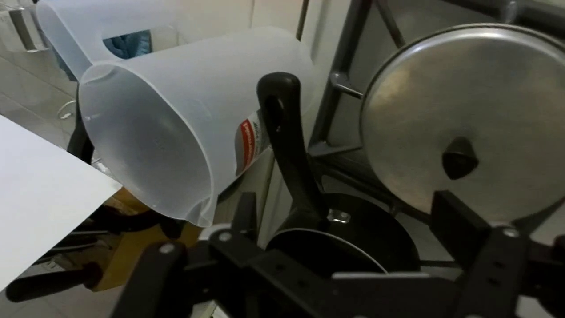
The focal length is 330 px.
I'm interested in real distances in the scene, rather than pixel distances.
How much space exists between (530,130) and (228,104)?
21.0cm

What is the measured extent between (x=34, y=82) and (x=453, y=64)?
85.9 centimetres

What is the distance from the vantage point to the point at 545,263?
109 mm

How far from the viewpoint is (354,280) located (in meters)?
0.094

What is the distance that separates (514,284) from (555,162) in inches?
7.11

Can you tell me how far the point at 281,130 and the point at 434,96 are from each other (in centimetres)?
11.5

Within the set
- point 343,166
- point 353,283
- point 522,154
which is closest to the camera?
point 353,283

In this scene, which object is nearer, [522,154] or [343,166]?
[522,154]

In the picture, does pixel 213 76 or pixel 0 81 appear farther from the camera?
pixel 0 81

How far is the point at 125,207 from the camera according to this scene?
0.489 meters

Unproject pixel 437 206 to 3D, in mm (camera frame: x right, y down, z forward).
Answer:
(74, 22, 154)

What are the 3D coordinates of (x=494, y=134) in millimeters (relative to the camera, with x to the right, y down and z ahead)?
(148, -17, 226)

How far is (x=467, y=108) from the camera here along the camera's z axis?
0.747ft

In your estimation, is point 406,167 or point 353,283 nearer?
point 353,283

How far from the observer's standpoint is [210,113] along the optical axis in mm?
236

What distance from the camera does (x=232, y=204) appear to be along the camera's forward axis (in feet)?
1.876

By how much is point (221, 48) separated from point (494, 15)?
23.0cm

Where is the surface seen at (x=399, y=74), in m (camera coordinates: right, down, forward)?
(0.086, -0.062, 0.239)

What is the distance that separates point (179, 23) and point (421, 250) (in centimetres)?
42.9

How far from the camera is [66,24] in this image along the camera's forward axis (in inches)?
10.27

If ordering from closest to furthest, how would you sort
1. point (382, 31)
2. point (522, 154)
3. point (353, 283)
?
point (353, 283), point (522, 154), point (382, 31)

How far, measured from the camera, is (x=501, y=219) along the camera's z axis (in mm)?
250

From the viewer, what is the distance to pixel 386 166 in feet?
0.934
